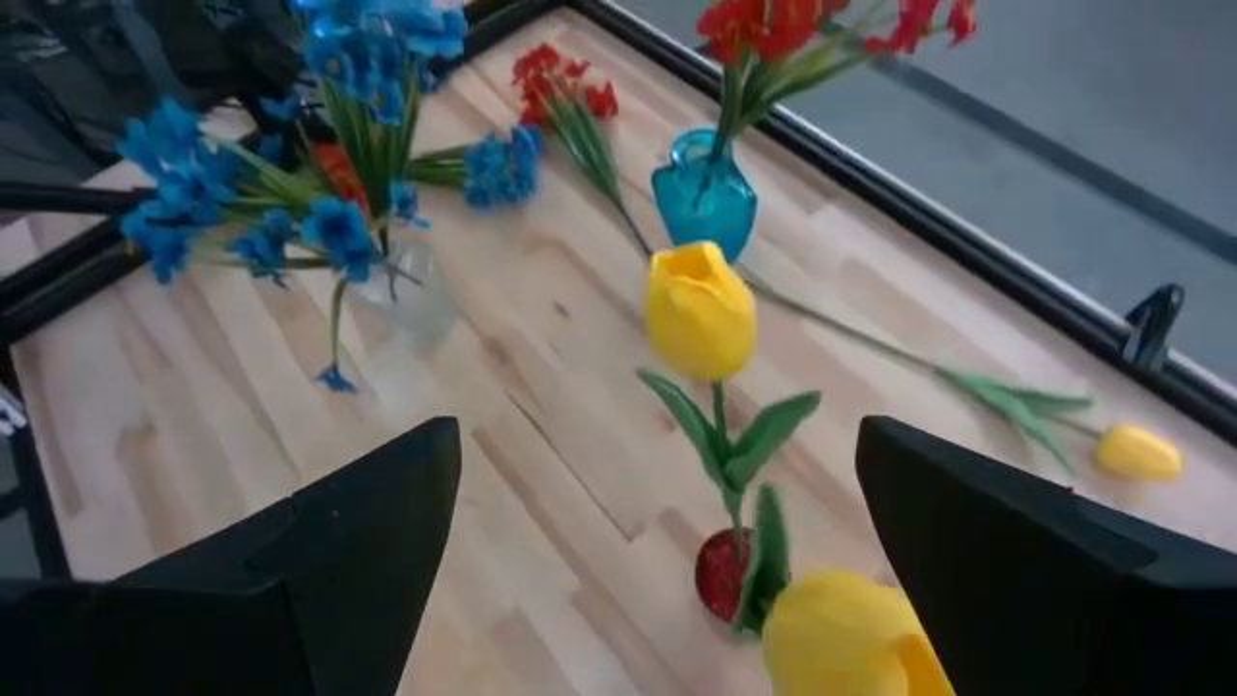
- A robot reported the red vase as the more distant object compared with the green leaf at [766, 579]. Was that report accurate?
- Yes.
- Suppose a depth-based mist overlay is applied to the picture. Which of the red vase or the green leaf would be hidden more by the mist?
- The red vase.
